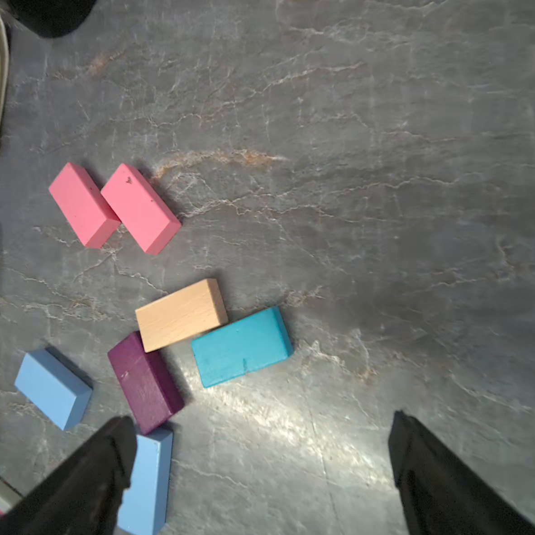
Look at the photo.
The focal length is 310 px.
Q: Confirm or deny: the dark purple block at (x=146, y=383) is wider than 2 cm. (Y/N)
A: Y
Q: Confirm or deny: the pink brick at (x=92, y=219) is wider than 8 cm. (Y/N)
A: N
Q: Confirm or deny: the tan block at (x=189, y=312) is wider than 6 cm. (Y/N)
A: N
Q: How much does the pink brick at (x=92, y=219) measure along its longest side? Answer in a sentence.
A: It measures roughly 6.3 cm.
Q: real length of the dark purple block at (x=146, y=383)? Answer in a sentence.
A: That's around 5.9 cm.
